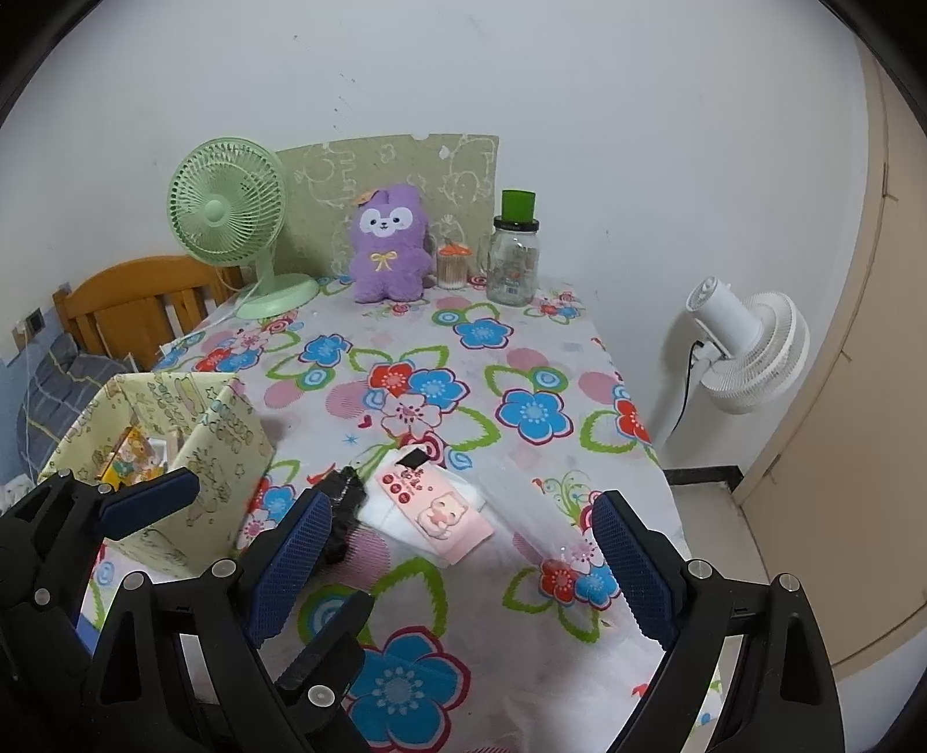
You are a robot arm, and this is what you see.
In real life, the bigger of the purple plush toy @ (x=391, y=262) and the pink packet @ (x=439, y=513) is the purple plush toy.
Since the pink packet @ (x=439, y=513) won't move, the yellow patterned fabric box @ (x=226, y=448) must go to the right in the image to meet it.
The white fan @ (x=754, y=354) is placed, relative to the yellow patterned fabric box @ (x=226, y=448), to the right in this shot.
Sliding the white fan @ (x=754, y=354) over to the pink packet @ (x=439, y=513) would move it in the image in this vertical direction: down.
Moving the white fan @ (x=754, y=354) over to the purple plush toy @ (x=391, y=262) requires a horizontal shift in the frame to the left.
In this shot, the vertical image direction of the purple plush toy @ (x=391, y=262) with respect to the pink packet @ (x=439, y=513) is up.
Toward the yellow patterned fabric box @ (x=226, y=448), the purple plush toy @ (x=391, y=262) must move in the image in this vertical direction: down.
